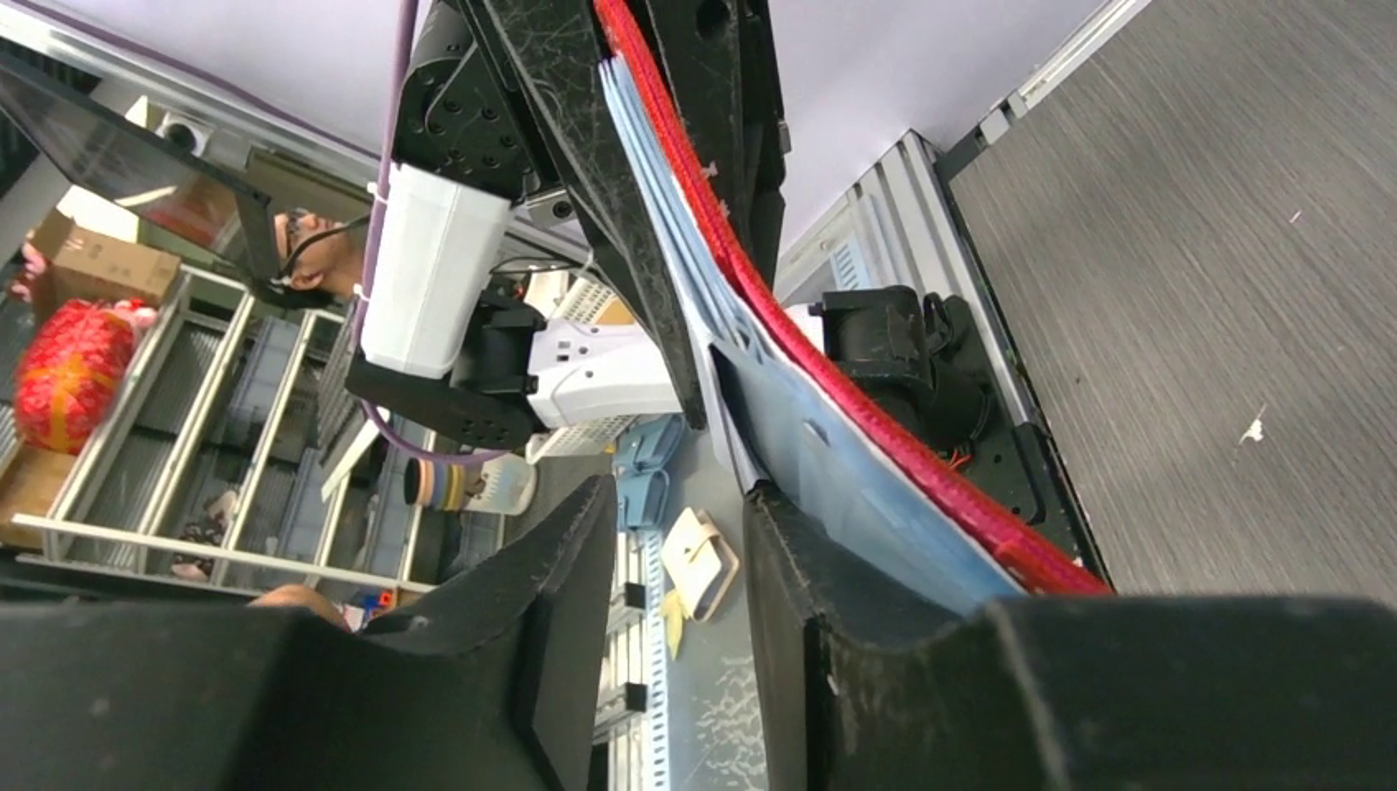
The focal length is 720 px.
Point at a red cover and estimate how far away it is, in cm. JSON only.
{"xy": [74, 361], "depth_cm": 310.8}
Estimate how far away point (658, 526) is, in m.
0.857
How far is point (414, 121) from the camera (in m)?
0.275
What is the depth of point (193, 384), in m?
3.628
